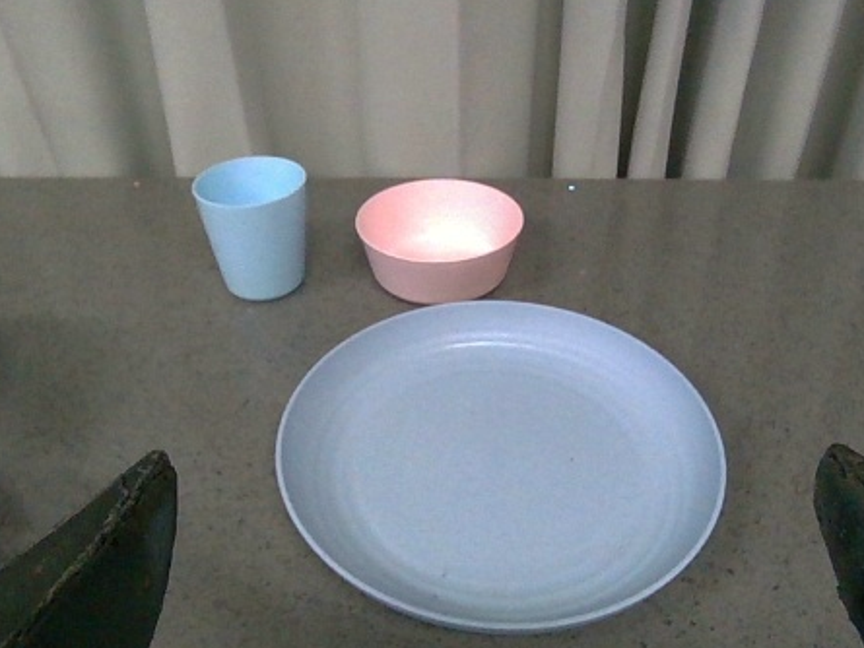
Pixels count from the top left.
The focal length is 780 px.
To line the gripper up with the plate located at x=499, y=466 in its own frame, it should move 2.8 cm right and 21.1 cm down.
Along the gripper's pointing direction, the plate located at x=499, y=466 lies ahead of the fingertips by 23.1 cm.
